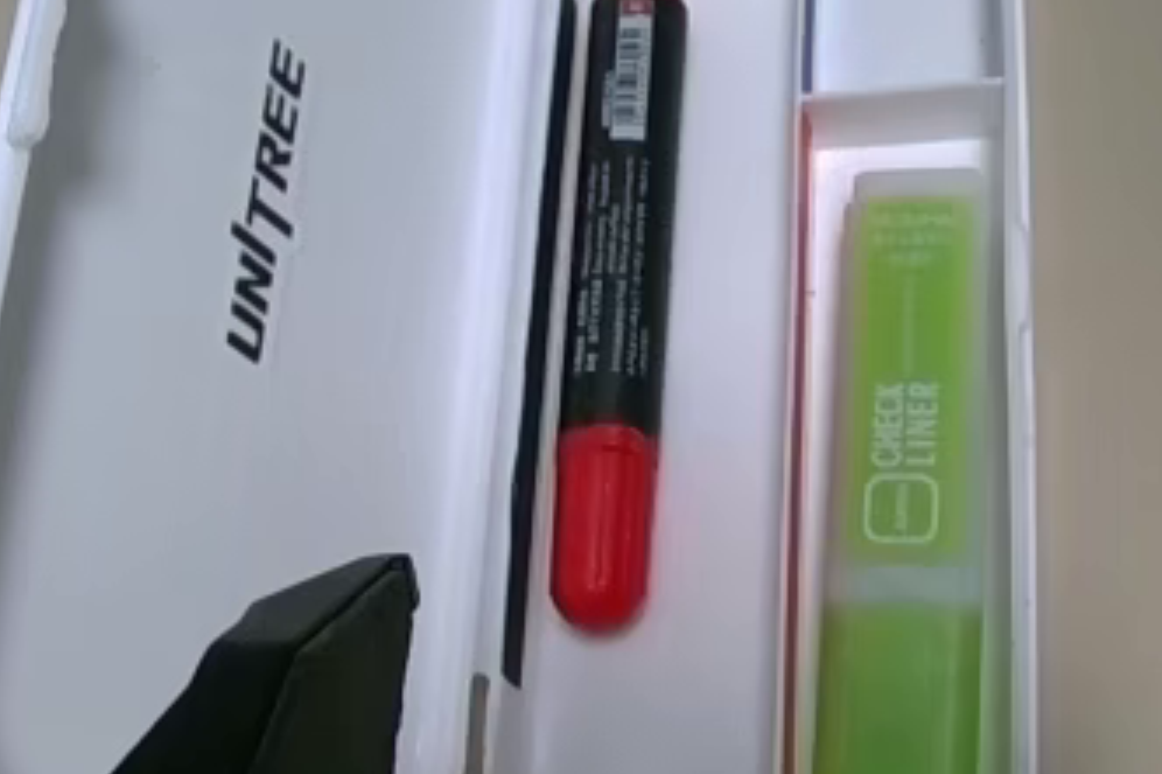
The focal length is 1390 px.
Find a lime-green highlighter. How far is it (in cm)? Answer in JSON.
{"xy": [915, 488], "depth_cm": 22.9}
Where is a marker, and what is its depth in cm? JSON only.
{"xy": [635, 85], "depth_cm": 25.3}
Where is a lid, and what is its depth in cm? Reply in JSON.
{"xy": [236, 313], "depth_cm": 21.0}
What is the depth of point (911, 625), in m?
0.223
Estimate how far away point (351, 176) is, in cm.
23.2
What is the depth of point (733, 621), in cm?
23.3
